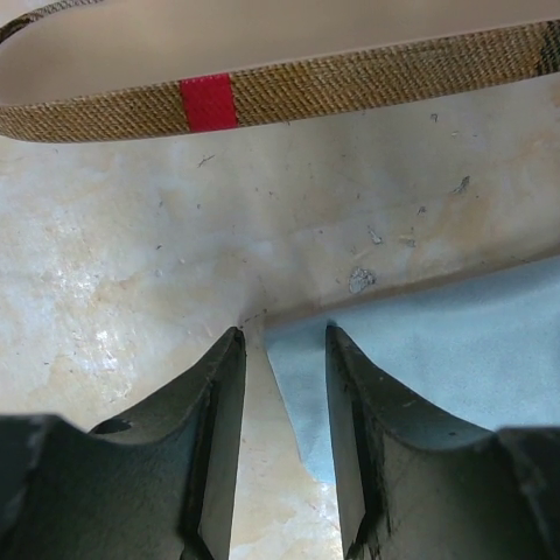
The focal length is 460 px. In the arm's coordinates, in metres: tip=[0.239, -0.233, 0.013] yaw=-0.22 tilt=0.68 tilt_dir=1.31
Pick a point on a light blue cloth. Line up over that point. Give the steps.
Light blue cloth: at (536, 343)
Where the gripper would land: (286, 337)
Offset right in the picture: about 0.084 m
Offset up in the picture: about -0.003 m
Picture right, in the arm's axes = (cos(yaw), sin(yaw)) = (cos(-0.22), sin(-0.22)) = (0.976, -0.218)
Picture up, in the arm's axes = (-sin(yaw), cos(yaw)) = (0.218, 0.976)
Move = offset right * picture right + offset up * picture up = 0.084 * (0.976, -0.218) + (-0.003) * (0.218, 0.976) = (0.081, -0.021) m
Goal = tip + move = (0.239, -0.233) + (0.081, -0.021) = (0.320, -0.254) m
Distance to move = sqrt(0.081^2 + (-0.021)^2) = 0.084 m
Lined up before moving (within 0.02 m)? 0.084 >= 0.02, so no
